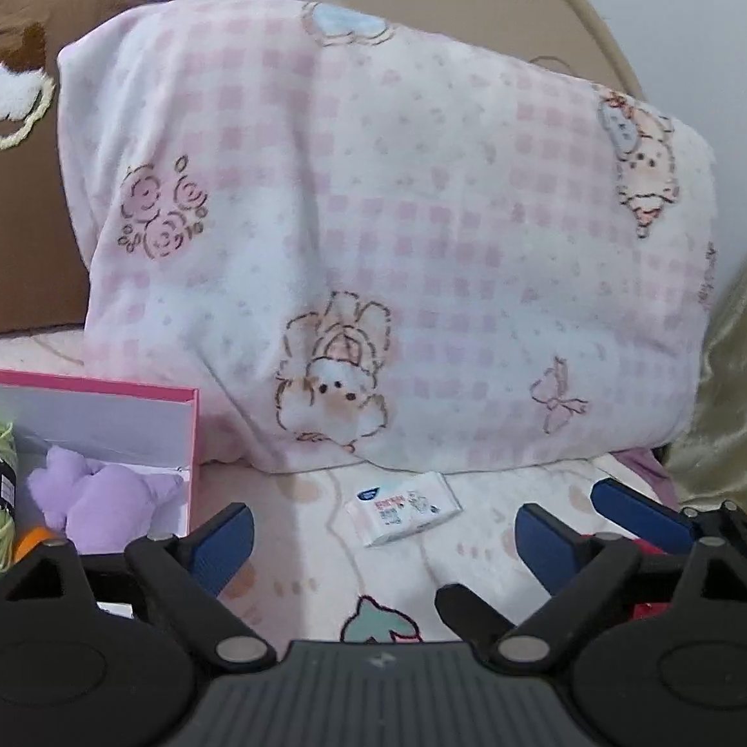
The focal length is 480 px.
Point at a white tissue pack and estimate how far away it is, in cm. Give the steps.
Pixel: (403, 508)
Edges: (396, 485), (412, 535)
Apparent size = √((412 − 396)² + (535 − 485)²) = 52 px
Real size ≈ 4.5 cm
Depth = focal length × real size ÷ apparent size = 480 × 4.5 ÷ 52 = 41.5 cm
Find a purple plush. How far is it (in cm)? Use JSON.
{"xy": [106, 499], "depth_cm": 30.1}
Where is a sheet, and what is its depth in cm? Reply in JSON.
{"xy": [309, 568], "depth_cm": 35.9}
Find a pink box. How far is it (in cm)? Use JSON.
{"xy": [129, 388], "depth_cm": 28.6}
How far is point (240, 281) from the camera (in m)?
0.33
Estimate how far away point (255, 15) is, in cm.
25.8
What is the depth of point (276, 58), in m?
0.27
